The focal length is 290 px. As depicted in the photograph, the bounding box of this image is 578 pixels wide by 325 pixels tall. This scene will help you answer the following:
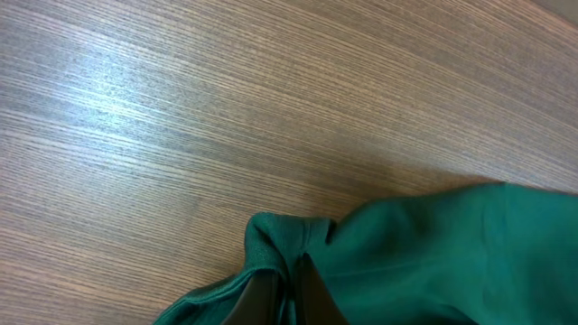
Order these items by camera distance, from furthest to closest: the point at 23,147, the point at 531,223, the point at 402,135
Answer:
the point at 531,223, the point at 402,135, the point at 23,147

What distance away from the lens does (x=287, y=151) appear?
24.5cm

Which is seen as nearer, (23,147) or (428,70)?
(23,147)

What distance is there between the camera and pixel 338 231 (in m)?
0.25

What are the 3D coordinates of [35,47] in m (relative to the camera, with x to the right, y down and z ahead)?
(-0.181, -0.083, 0.207)

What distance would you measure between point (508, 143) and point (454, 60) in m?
0.10

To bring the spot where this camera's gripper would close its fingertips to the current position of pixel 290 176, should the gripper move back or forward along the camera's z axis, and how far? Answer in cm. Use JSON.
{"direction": "forward", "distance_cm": 15.1}

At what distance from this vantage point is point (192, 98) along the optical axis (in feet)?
0.75

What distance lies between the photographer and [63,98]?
212 millimetres

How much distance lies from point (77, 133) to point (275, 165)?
150mm

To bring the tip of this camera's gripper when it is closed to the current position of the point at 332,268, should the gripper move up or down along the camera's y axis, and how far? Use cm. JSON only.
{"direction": "down", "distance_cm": 5.3}

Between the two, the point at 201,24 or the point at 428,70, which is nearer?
the point at 201,24

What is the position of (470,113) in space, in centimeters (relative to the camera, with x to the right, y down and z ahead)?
(17.2, -4.7, 27.5)

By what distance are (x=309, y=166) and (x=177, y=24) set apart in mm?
152

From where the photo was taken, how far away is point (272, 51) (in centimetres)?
23.9

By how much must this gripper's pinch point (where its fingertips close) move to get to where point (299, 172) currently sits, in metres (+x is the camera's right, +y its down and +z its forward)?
(0.009, -0.026, 0.152)

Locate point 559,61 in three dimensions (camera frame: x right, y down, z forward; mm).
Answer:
(271, -102, 292)

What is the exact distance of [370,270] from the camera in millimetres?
246

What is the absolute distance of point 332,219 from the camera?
0.830 feet

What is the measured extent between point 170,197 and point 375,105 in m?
0.19

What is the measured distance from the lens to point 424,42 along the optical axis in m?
0.26

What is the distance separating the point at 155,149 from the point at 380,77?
7.75 inches

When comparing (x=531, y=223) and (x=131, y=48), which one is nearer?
(x=131, y=48)

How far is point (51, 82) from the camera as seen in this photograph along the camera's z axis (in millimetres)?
210

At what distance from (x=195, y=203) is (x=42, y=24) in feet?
0.55

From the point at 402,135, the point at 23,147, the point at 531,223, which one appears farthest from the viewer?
the point at 531,223

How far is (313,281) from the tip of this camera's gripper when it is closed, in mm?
25
